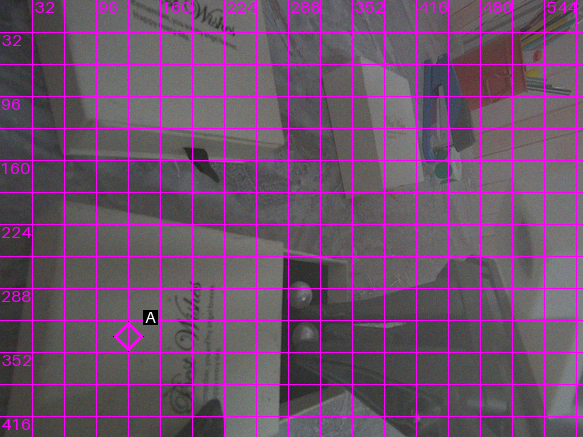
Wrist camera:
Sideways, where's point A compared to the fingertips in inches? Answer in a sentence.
The left/right gap between the gripper fingers and point A measures 2.3 inches to the left.
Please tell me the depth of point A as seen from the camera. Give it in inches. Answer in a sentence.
Looking through the camera, point A is about 3.3 inches away.
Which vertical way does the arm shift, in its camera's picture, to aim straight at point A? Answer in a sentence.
As shown by the wrist cam, the gripper reaches point A in aim by moving up.
